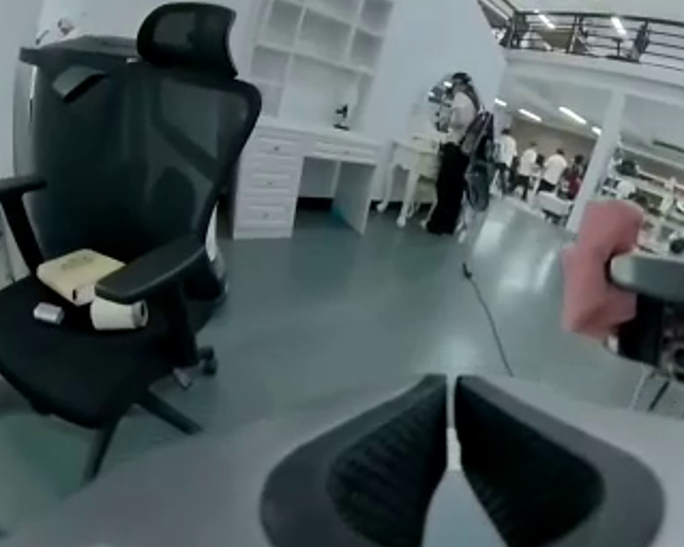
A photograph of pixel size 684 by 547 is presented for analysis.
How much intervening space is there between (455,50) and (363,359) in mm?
3215

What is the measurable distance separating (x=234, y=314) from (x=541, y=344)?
176.6 cm

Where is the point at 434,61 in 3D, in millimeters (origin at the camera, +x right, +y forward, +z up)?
(826, 2715, 2142)

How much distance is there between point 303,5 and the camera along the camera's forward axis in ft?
6.36

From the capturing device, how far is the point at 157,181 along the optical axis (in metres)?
0.90

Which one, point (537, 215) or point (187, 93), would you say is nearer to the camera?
point (187, 93)

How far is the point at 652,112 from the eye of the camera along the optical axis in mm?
3017

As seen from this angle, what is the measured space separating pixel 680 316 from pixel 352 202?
2.74 metres

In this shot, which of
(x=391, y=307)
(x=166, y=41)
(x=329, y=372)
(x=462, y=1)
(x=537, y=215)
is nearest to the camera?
(x=166, y=41)

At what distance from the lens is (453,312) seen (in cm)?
198.7

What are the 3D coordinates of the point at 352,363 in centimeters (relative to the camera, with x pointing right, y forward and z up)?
(3.9, 150.2, -41.0)

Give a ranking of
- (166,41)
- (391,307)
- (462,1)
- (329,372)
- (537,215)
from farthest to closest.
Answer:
(537,215) → (462,1) → (391,307) → (329,372) → (166,41)

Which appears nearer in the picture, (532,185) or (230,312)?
(230,312)

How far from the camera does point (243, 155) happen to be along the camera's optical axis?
2.00 m

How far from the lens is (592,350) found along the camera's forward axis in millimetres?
1739

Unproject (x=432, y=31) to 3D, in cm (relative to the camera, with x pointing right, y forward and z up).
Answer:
(75.0, 251.8, 236.7)

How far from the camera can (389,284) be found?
2158 mm

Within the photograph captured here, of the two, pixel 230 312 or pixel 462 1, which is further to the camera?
pixel 462 1

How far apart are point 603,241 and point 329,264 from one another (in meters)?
2.07

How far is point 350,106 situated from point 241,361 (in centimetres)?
222.6

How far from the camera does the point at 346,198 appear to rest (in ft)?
9.49

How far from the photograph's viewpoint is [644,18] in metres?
2.56

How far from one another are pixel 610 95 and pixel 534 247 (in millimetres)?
3074
